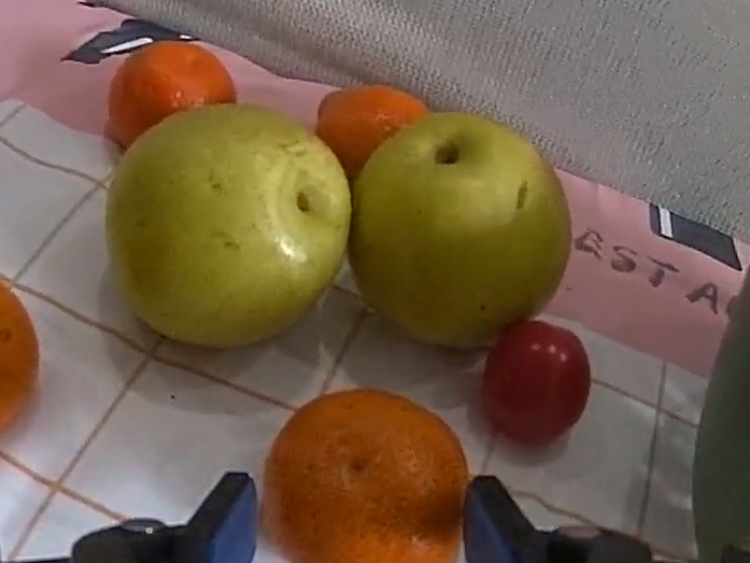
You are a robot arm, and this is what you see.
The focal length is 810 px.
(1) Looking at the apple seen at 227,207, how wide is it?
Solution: 6.1 centimetres
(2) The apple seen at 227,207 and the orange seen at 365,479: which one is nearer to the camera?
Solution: the orange
